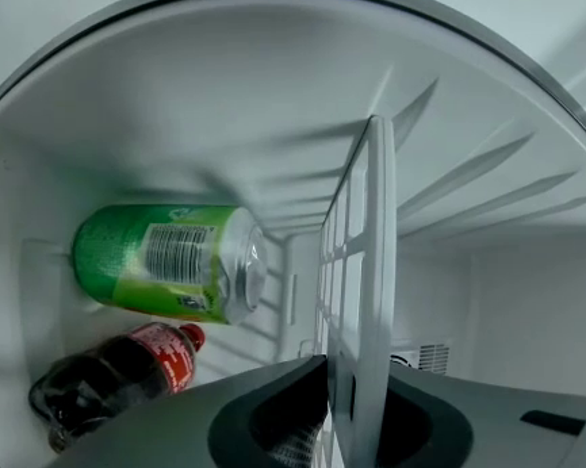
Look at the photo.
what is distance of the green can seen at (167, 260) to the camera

It's 8.4 cm away.

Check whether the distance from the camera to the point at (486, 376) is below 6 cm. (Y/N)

N

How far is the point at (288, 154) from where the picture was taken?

It's about 8.2 cm away.

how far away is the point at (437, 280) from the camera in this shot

20.9 cm from the camera.

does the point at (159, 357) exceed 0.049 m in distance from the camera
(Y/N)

Y

